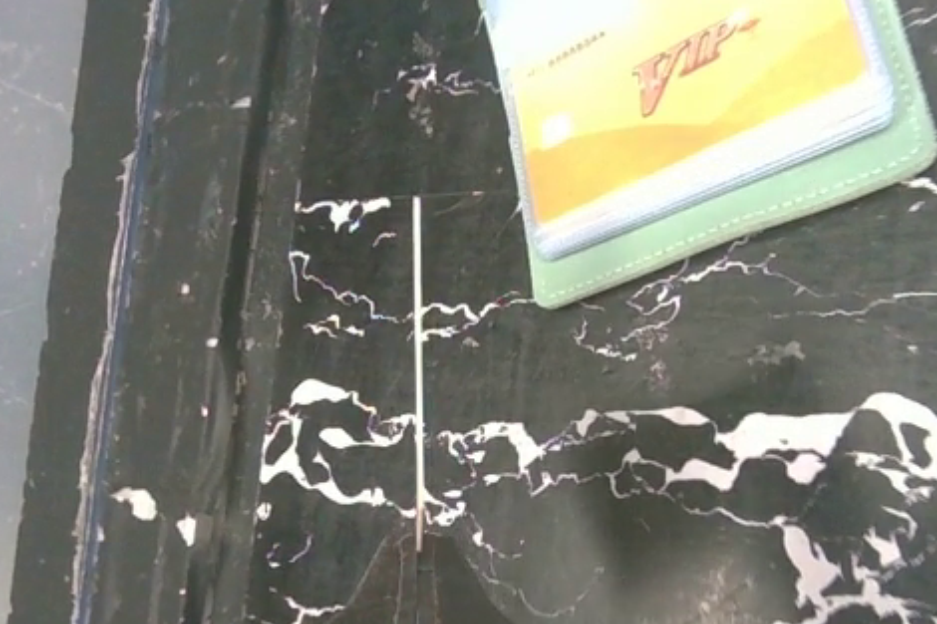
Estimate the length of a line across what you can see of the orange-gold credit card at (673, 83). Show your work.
True size ≈ 9.0 cm
Opposite edges: (516, 145), (864, 10)
Apparent size = √((864 - 516)² + (145 - 10)²) = 373 px
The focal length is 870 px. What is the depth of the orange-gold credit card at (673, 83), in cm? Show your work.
Distance from the camera = focal length · true size / apparent size = 870 · 9.0 / 373 = 21.0 cm
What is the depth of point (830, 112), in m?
0.20
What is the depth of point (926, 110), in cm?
19.4
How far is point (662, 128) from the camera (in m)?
0.22
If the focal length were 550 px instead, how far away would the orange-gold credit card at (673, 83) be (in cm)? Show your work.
Distance from the camera = focal length · true size / apparent size = 550 · 9.0 / 373 = 13.3 cm
